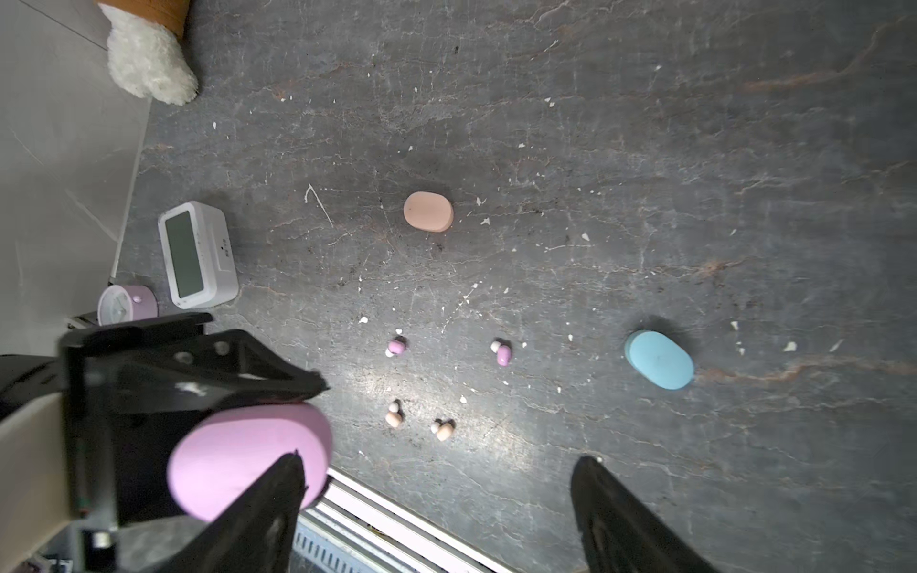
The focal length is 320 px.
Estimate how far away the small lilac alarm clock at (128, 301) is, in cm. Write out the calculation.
Actual size ~ 9.1 cm
Opposite edges: (98, 306), (155, 298)
Size in pixels = sqrt((155 - 98)**2 + (306 - 298)**2) = 58 px
Distance from the camera = focal length * actual size / size in pixels = 320 * 9.1 / 58 = 50.2 cm
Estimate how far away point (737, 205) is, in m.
0.318
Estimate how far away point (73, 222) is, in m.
0.558
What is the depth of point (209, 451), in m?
0.126
